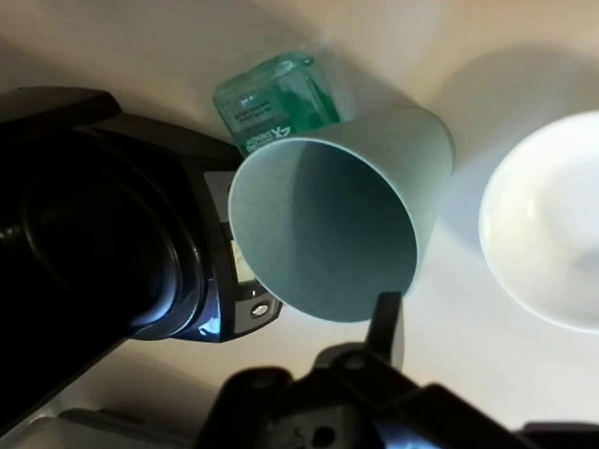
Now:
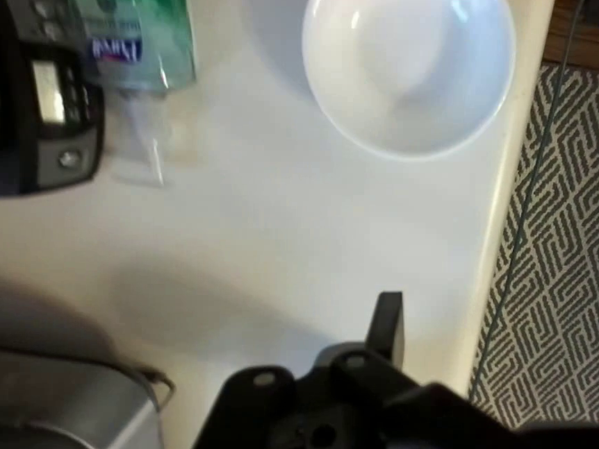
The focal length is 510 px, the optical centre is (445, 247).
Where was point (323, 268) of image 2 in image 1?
[491, 402]
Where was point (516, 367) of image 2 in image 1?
out of view
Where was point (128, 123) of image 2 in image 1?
hidden
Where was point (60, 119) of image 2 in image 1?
[251, 280]
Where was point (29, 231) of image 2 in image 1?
[227, 349]
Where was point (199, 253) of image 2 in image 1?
hidden
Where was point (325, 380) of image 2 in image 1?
on the gripper
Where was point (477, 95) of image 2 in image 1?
out of view
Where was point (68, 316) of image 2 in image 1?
hidden
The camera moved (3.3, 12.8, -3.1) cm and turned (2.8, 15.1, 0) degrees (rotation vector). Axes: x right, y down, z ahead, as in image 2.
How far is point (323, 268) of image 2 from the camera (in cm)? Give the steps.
Same point in image 1: (491, 402)
Lens distortion: small
Without the rotation = (491, 402) rotated by (-2.8, -15.1, 0) degrees = (355, 432)
Parallax in y = 432 − 268 = 164 px
Pixels from centre = 432 − 247 = 185 px
Depth = (focal length × move down − pixels from centre × move ahead) / parallax = (510 × 12.8 − 185 × (-3.1)) / 164 = (6528 − (-573.5)) / 164 = 7101.5 / 164 = 43.3 cm
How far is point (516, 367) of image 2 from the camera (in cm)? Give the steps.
Same point in image 1: out of view, so can't triangulate
Depth by eye ≈ 157.0 cm
